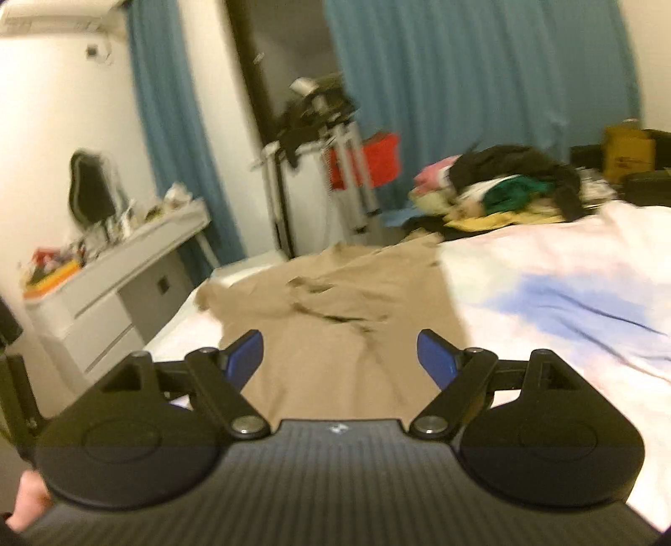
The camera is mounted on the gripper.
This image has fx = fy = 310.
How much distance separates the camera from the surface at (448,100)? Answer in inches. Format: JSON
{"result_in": 52.1}
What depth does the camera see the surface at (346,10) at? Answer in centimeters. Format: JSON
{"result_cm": 122.7}
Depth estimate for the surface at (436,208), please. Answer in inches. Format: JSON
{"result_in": 49.6}
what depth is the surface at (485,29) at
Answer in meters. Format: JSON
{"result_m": 1.082}
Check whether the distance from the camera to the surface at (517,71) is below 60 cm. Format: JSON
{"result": false}
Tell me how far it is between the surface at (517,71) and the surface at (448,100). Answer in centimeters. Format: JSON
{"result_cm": 42.3}
